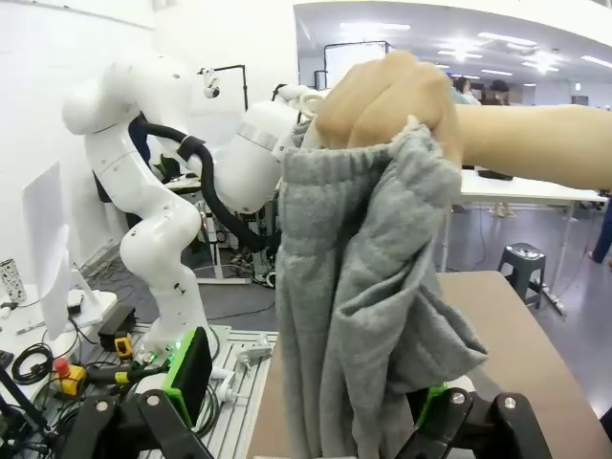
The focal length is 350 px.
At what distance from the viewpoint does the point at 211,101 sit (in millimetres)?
2443

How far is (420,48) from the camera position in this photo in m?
5.44

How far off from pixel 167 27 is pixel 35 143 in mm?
2347

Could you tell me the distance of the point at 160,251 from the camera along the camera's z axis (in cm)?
64.0

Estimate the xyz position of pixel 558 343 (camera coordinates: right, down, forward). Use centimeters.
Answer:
(158.3, 65.2, 169.0)

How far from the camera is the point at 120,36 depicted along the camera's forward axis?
2.93 metres

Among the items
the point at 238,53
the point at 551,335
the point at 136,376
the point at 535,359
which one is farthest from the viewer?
the point at 238,53

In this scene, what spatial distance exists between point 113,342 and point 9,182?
6.915ft

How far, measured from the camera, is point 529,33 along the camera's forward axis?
3734mm

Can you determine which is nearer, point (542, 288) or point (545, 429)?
point (545, 429)

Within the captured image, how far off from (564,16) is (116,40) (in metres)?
5.61

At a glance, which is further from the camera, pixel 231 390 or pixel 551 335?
pixel 551 335

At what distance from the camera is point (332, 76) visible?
4550 mm

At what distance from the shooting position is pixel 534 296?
202.2cm

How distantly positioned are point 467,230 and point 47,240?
145.50 inches

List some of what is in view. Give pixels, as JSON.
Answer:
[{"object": "fabric", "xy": [364, 306]}]

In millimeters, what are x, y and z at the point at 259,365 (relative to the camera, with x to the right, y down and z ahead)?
(-114, 308, 803)

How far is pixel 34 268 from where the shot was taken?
57.2 cm
